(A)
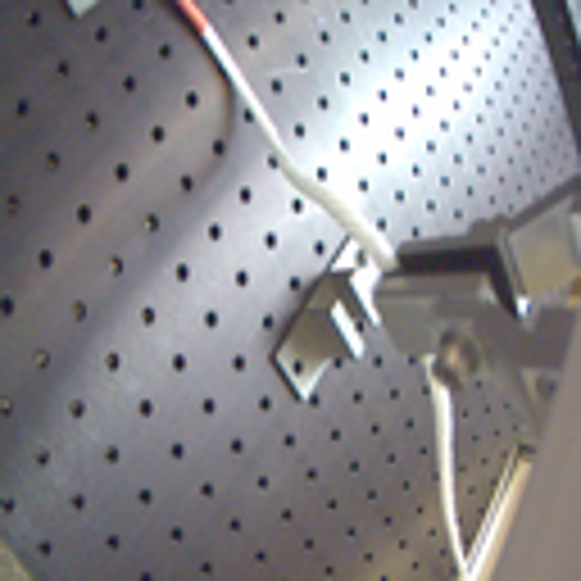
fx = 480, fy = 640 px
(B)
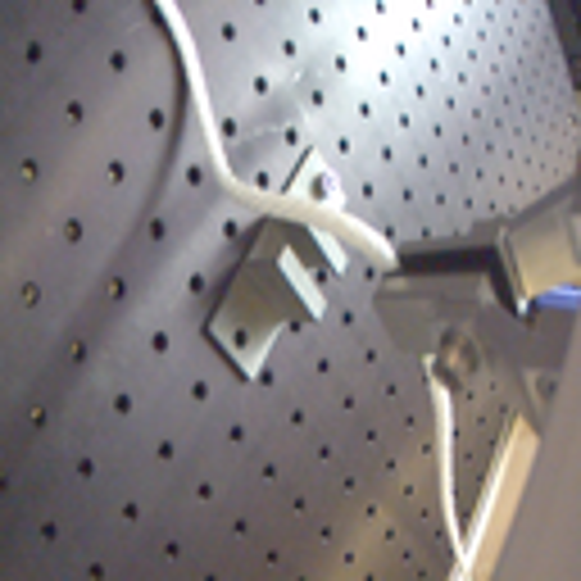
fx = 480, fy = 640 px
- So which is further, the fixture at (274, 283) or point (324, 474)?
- Point (324, 474)
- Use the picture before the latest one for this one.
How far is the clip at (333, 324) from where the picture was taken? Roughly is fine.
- 27 cm
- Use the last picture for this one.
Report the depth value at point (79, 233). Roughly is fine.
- 18 cm
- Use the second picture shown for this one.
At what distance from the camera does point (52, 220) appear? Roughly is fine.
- 16 cm
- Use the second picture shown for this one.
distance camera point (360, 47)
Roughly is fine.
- 26 cm
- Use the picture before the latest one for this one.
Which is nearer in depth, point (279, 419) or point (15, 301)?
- Point (15, 301)
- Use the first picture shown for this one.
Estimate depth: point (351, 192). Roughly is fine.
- 31 cm
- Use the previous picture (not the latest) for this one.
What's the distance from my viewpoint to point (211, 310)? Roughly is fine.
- 25 cm
